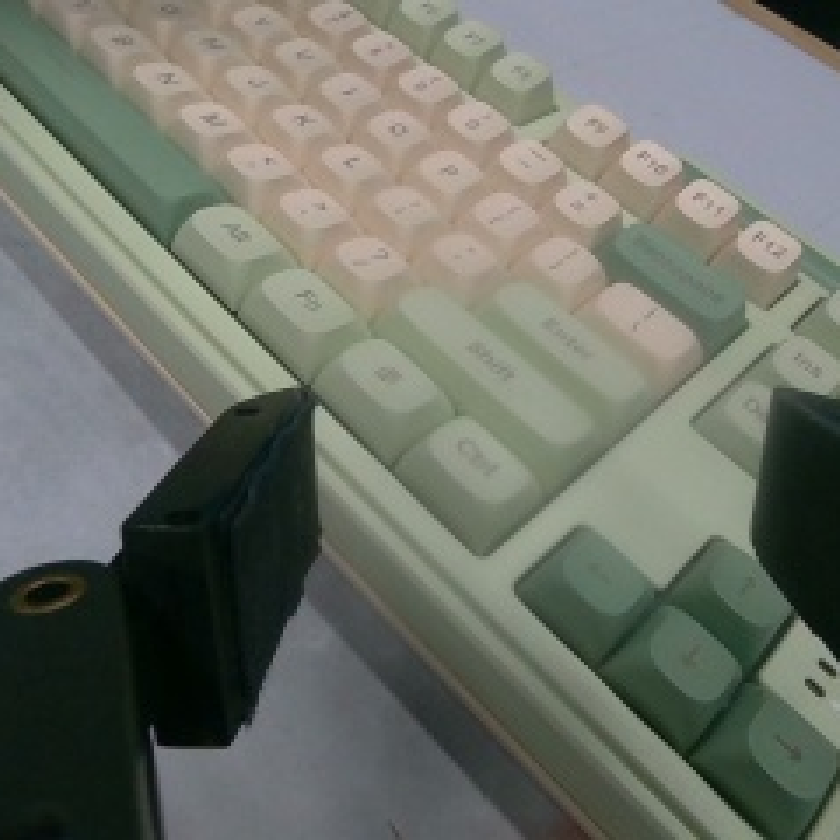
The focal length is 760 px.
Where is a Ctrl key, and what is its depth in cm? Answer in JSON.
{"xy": [460, 470], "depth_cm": 13.4}
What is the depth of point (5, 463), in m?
0.143
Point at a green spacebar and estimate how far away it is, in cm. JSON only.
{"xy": [127, 152], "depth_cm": 16.5}
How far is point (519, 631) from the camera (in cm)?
12.5
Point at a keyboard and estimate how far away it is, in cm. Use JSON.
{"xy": [323, 183], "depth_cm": 17.7}
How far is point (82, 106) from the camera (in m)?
0.171
